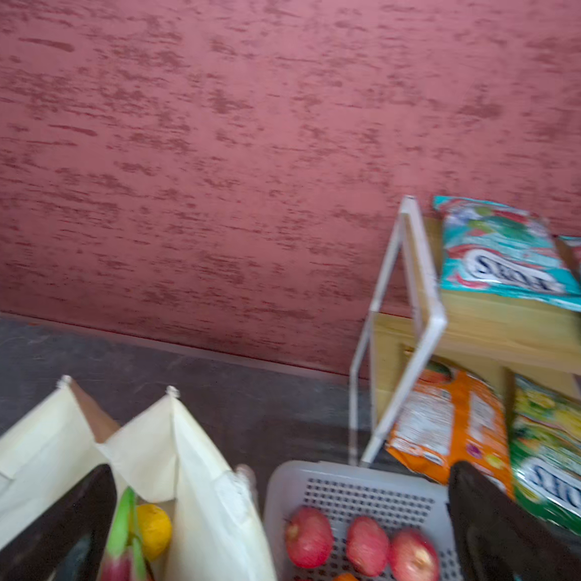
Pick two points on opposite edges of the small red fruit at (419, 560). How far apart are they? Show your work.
Physical size: about 5.9 cm
Edge pixels: (389, 560), (438, 560)
Size in pixels = 438 - 389 = 49 px
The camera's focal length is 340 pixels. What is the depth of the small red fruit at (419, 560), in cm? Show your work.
Distance from the camera = focal length * physical size / size in pixels = 340 * 5.9 / 49 = 40.9 cm
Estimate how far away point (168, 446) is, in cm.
32.5
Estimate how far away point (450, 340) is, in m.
0.298
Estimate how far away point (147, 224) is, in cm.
51.5
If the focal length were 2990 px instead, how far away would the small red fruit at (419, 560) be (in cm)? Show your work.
Distance from the camera = focal length * physical size / size in pixels = 2990 * 5.9 / 49 = 360.0 cm
